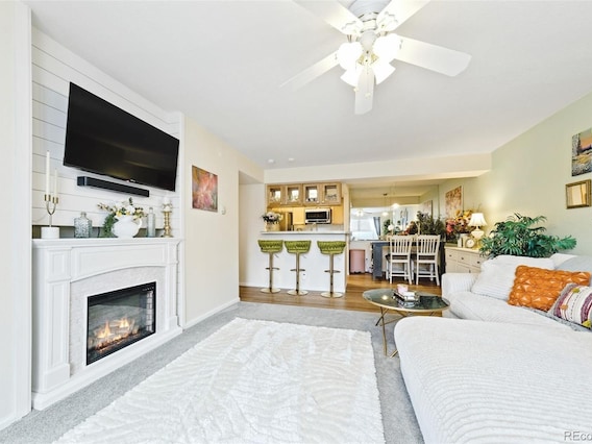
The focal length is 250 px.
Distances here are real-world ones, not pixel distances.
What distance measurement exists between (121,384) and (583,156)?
4430 mm

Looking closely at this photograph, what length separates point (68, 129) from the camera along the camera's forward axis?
177 cm

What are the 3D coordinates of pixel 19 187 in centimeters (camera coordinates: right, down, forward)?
(-162, -21, 149)

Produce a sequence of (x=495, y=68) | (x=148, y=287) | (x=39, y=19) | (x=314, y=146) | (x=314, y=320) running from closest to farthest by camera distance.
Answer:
(x=39, y=19)
(x=495, y=68)
(x=148, y=287)
(x=314, y=320)
(x=314, y=146)

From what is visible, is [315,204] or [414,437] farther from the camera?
[315,204]

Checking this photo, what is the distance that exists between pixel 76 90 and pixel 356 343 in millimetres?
3063

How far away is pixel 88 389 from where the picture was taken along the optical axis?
1740 mm

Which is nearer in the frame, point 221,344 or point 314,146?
point 221,344

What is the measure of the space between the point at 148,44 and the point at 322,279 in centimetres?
414

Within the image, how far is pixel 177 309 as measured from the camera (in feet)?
9.13

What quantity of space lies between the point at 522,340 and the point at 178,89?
316cm

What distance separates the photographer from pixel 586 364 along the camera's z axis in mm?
1151

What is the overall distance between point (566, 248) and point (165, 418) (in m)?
3.74

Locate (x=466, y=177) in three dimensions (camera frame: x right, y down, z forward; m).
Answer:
(3.26, -0.85, 4.78)

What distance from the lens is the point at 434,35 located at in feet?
5.41

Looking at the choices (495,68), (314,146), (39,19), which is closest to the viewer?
(39,19)

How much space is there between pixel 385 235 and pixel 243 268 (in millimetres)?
4424

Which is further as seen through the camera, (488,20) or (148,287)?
(148,287)

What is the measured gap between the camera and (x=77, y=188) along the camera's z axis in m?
1.96

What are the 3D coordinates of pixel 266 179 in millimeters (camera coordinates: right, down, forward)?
(-614, -885, 5261)

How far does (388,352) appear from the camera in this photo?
7.38ft

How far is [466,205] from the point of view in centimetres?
492

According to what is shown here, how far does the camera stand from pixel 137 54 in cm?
187
